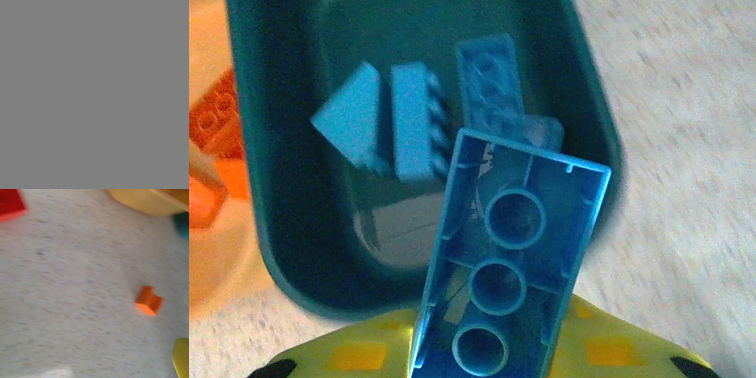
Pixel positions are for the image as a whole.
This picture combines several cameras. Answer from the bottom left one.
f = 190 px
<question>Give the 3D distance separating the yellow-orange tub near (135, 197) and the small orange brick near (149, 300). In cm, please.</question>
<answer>13.9 cm.</answer>
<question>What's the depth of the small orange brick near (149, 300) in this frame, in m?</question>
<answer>0.264 m.</answer>
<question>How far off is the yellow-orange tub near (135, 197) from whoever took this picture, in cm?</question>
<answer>22.5 cm.</answer>
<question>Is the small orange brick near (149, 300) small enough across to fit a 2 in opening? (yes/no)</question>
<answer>Yes.</answer>
